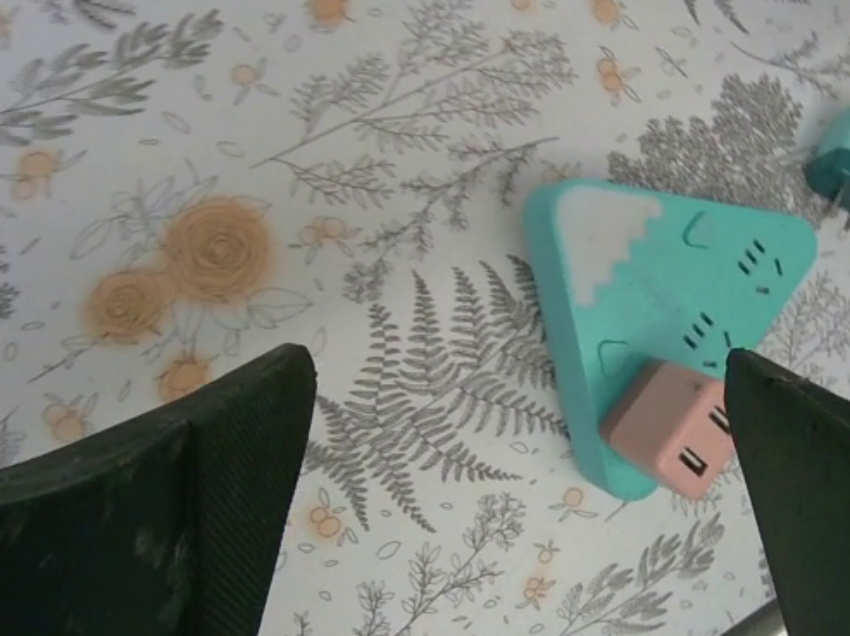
<question>Am I, at my fingertips, closer than 0.08 m to the socket at pixel (673, 276)? Return a boolean.</question>
<answer>false</answer>
